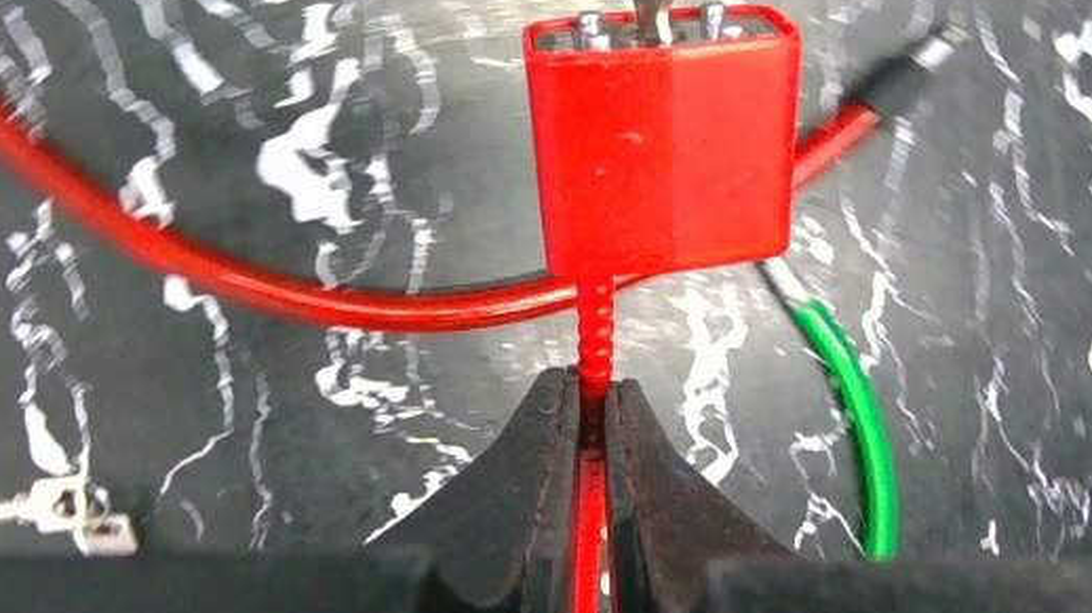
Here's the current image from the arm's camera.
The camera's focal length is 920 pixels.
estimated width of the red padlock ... 0.032 metres.
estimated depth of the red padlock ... 0.109 metres.
